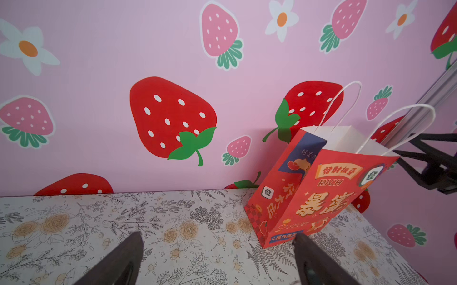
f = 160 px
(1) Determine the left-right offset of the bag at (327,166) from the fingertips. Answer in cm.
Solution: 17.1 cm right
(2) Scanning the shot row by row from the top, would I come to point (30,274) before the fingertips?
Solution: no
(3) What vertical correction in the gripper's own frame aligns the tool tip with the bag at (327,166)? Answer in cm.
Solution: 5.6 cm down
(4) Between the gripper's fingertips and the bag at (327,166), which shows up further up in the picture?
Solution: the bag at (327,166)
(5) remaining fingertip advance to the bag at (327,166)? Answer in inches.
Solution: 6.2 in
